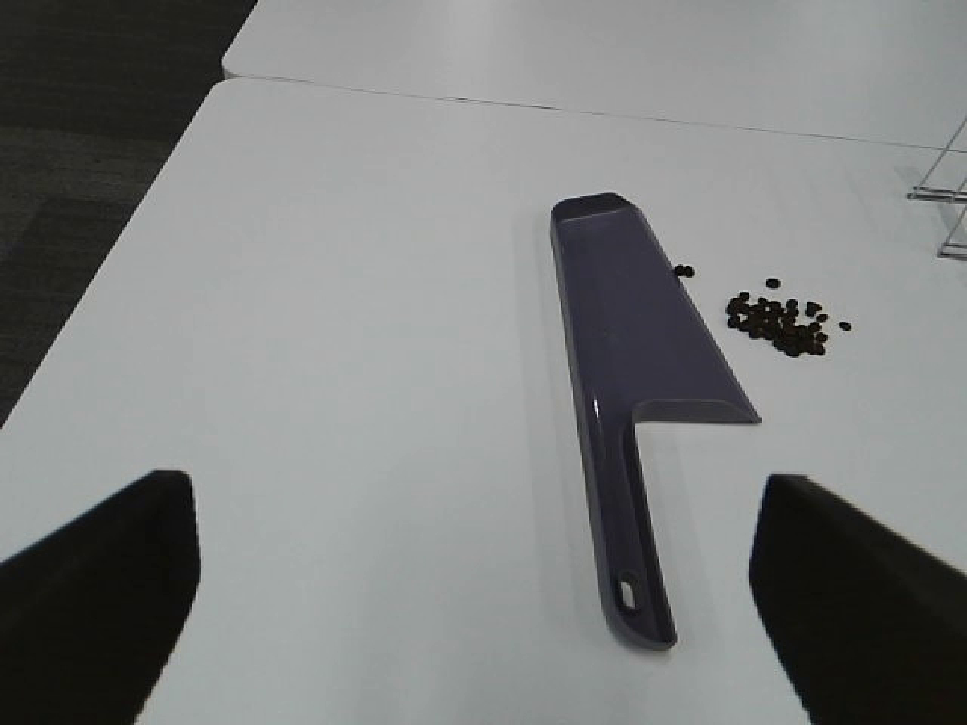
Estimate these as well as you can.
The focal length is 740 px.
Locate any beans and estimate the distance from the camera (cm). (777, 322), 49 cm
